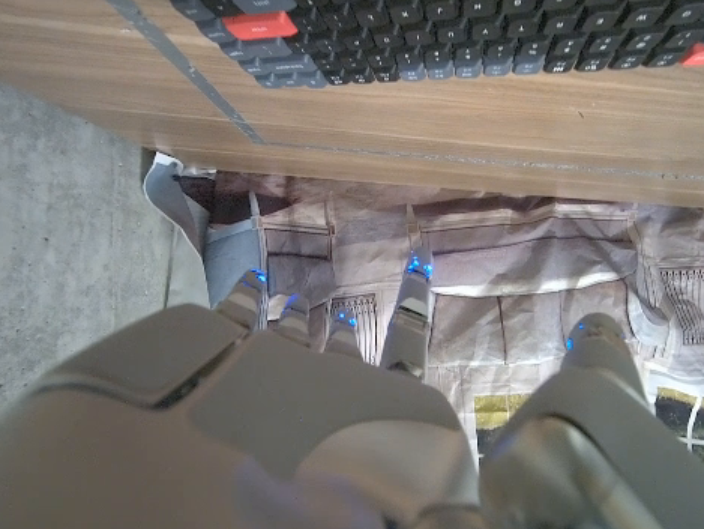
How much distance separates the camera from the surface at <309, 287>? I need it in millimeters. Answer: 774mm.
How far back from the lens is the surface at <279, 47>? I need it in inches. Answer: 9in.
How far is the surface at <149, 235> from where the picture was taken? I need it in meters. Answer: 0.68m.
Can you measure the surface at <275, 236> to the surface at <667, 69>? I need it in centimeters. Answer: 69cm.
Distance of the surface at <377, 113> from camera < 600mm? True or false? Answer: True.
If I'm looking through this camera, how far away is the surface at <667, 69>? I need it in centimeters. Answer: 23cm.
